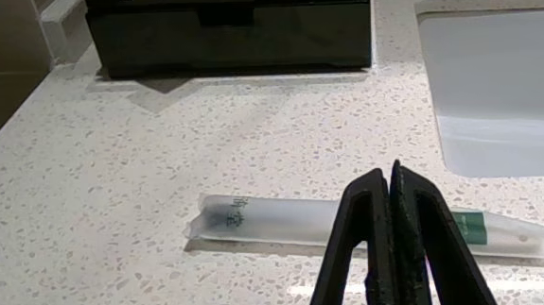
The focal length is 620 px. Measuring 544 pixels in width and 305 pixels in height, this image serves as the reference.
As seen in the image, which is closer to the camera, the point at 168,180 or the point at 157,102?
the point at 168,180

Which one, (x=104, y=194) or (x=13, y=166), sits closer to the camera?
(x=104, y=194)

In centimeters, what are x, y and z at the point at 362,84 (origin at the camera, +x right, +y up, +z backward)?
(7.0, 5.1, -47.1)

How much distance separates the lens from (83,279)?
32.7 centimetres

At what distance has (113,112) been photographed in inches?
18.74

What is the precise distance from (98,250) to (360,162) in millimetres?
163

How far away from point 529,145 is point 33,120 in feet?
1.526

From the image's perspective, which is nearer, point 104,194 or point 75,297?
point 75,297

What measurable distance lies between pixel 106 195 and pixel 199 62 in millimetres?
155

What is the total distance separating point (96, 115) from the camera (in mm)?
473

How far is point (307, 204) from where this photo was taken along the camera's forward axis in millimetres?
336

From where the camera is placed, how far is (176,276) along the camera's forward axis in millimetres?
320

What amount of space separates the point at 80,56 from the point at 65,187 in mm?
201

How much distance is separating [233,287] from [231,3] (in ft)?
0.793

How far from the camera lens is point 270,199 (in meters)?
0.340

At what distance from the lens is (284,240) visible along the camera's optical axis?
320 millimetres

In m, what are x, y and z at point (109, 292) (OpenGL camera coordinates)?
(-0.081, -0.072, -0.316)

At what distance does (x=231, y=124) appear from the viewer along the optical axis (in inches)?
17.40

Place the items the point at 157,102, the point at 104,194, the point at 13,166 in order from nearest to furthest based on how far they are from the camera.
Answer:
the point at 104,194 → the point at 13,166 → the point at 157,102

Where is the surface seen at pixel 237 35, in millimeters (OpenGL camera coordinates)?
(-24, 87, -485)

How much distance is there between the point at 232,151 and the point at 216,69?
0.365 feet

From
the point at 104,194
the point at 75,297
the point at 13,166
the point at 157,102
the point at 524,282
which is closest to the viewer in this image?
the point at 524,282

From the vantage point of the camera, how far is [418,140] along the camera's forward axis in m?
0.400
